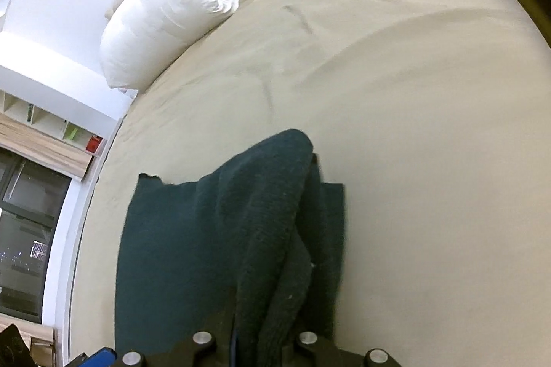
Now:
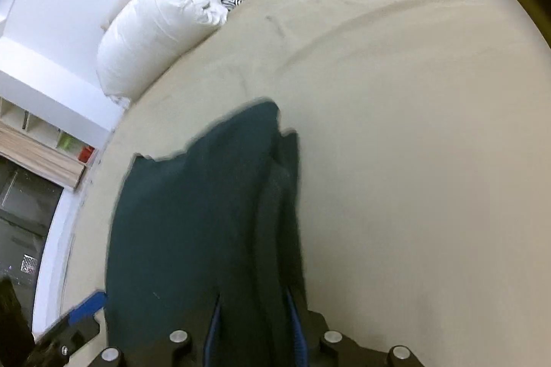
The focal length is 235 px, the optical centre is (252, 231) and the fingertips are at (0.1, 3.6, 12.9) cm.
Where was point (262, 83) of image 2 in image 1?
[288, 90]
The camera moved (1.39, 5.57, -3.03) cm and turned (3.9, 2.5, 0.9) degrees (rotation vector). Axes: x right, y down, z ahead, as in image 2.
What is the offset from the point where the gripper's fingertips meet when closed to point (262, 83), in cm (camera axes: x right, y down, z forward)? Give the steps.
Same point in image 1: (288, 90)
Lens distortion: too large to triangulate
Estimated depth ≈ 24.1 cm
Right of the camera ≈ 1.2 cm
Down from the camera ≈ -17.8 cm
From the fingertips = (right, down, depth) - fingertips = (1.2, -17.8, 24.1) - (0.1, 3.6, 12.9) = (1.1, -21.4, 11.2) cm
Would closing now pinch that exact spot? no
